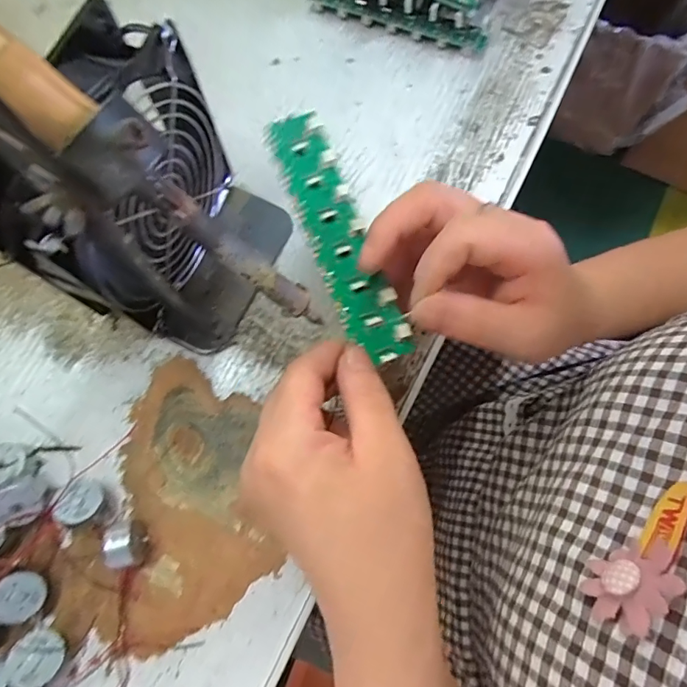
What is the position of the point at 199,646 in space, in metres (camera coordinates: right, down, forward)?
(-0.075, 0.160, 0.246)

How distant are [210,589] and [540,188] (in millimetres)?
1080

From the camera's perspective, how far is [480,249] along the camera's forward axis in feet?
0.660

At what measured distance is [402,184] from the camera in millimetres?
318

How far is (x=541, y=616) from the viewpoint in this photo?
20.2 cm

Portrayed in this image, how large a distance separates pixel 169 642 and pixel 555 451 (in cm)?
23.3

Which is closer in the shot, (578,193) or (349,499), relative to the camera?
(349,499)

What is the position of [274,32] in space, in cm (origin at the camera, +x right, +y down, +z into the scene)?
(-5.2, -23.3, 34.8)

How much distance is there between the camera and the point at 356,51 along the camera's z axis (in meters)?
0.346

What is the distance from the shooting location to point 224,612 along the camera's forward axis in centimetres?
25.1

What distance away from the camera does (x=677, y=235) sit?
0.305m

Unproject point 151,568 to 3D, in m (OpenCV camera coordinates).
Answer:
(-0.105, 0.123, 0.257)

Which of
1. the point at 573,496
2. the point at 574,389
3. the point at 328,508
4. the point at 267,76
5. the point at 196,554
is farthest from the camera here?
the point at 267,76

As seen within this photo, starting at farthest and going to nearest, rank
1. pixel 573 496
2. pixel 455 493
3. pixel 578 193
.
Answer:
pixel 578 193 > pixel 455 493 > pixel 573 496

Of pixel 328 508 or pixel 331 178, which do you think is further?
pixel 331 178

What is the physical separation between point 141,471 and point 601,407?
0.844 feet

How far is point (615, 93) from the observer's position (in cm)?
92.9

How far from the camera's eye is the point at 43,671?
0.758 ft

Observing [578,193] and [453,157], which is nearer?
[453,157]

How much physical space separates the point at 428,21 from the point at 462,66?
4.1 centimetres

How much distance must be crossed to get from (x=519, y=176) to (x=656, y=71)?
0.780 meters

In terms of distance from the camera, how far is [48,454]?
273 millimetres

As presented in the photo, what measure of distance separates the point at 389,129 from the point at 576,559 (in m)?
0.287
